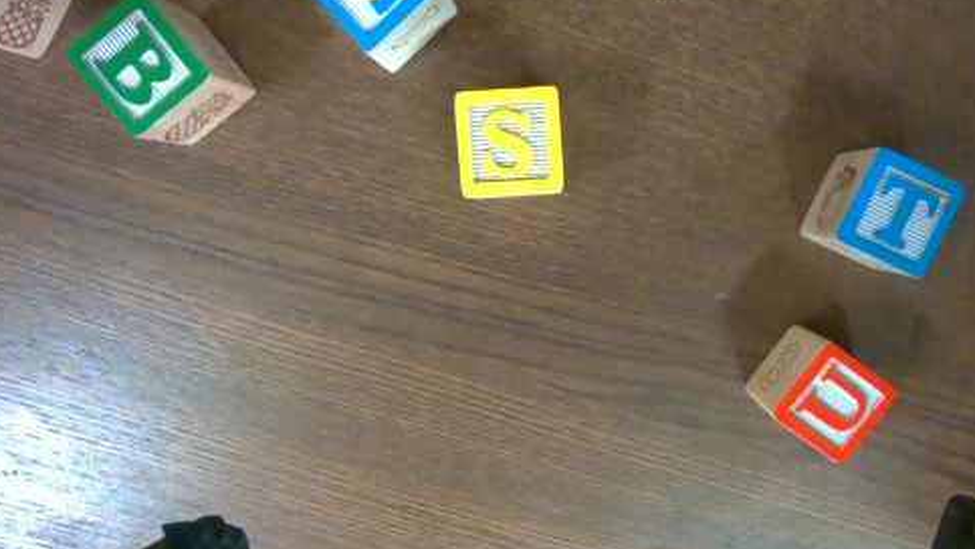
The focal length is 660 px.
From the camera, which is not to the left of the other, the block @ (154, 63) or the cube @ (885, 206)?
the cube

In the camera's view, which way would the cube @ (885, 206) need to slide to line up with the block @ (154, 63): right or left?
left

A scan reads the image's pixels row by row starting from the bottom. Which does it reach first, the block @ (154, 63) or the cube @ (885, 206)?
the cube

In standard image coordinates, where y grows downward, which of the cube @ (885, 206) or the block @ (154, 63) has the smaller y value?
the block

